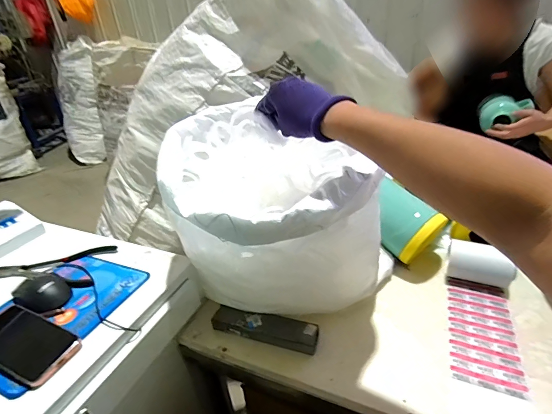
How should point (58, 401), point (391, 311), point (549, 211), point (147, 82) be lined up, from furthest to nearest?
point (147, 82)
point (391, 311)
point (58, 401)
point (549, 211)

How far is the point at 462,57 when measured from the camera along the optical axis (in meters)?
1.302

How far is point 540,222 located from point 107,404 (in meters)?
0.573

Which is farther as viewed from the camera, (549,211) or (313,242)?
(313,242)

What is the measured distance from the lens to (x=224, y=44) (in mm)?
855

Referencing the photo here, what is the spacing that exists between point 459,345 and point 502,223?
375mm

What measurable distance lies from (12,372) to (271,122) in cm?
48.5

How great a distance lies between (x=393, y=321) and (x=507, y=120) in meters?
0.891

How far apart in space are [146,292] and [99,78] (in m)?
1.954

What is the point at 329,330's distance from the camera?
60.5 cm

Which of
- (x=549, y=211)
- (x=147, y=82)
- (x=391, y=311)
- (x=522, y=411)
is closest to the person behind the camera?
(x=549, y=211)

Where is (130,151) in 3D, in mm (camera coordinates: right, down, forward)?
(-417, -161, 949)

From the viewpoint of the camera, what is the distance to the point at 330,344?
1.916ft

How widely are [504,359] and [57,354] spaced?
2.264ft

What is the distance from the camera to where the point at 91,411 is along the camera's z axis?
45.3 centimetres

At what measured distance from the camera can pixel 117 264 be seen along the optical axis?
643 millimetres

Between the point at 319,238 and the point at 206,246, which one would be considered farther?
the point at 206,246

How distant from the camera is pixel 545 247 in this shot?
0.874 ft

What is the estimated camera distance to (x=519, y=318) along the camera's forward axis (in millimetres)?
595

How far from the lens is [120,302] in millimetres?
558

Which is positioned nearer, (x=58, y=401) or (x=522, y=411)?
(x=58, y=401)

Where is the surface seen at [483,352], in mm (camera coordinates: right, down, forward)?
(349, 245, 556)

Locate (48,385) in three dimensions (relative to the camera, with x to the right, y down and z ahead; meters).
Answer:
(-0.302, 0.237, 0.438)
